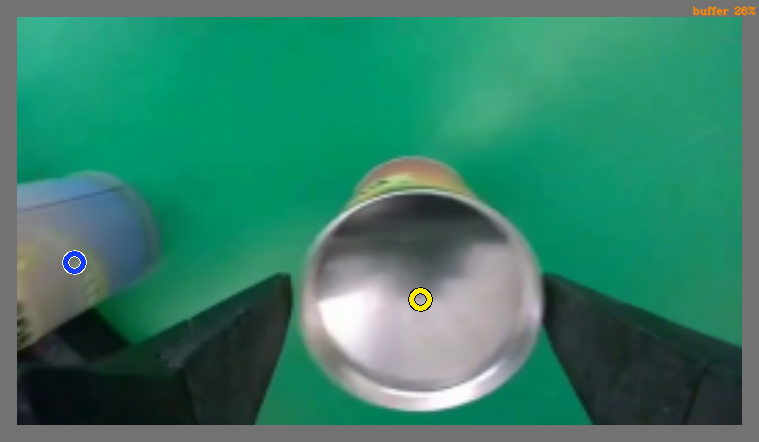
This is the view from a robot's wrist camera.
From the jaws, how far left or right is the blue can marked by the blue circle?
left by 14.7 centimetres
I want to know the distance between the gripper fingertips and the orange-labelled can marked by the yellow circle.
0.7 centimetres
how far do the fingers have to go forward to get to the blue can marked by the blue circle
4.9 centimetres
